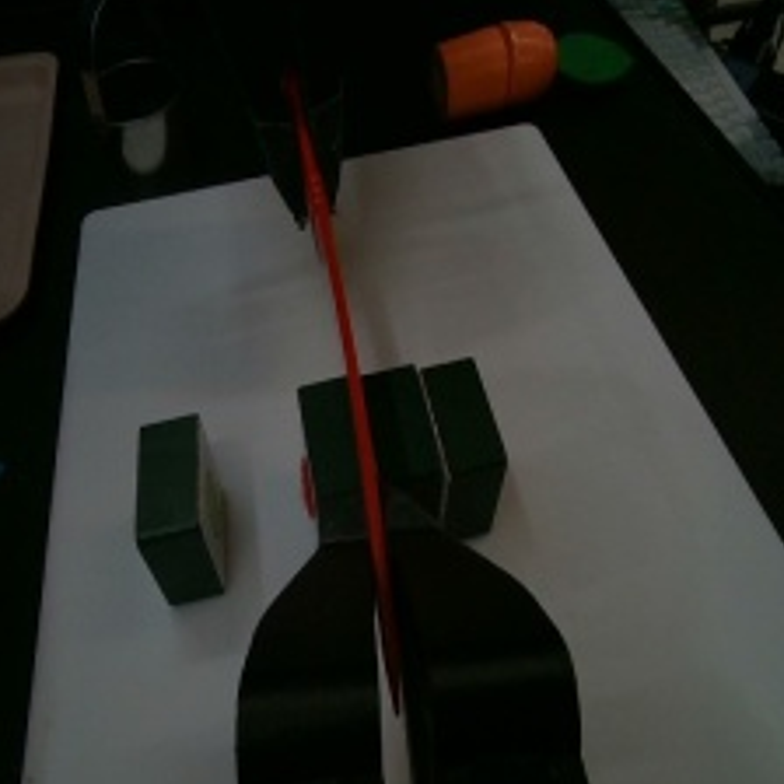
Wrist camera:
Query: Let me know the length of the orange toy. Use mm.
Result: 79 millimetres
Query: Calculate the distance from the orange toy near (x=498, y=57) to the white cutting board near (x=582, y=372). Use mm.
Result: 183 millimetres
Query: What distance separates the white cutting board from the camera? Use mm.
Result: 249 millimetres
